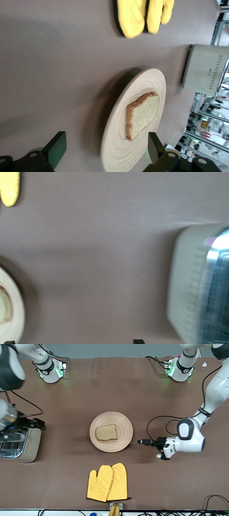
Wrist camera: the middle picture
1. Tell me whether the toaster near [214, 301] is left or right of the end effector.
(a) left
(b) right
b
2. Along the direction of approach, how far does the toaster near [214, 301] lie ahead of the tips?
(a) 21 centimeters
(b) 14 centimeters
b
